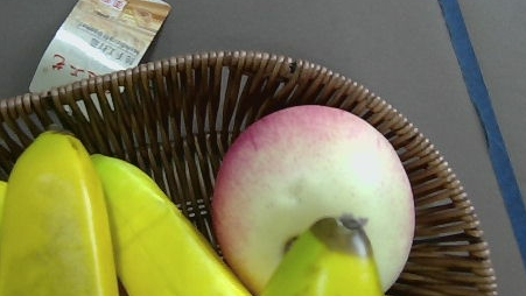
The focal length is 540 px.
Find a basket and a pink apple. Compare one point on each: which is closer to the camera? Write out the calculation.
Basket: at (169, 115), depth ~ 25.1 cm
Pink apple: at (309, 162), depth ~ 19.6 cm
Compare the depths: 19.6 < 25.1
Closer to the camera: pink apple
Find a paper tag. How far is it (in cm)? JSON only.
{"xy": [114, 20], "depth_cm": 27.3}
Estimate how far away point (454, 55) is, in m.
0.285
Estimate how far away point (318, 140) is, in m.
0.203
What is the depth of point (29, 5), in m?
0.275
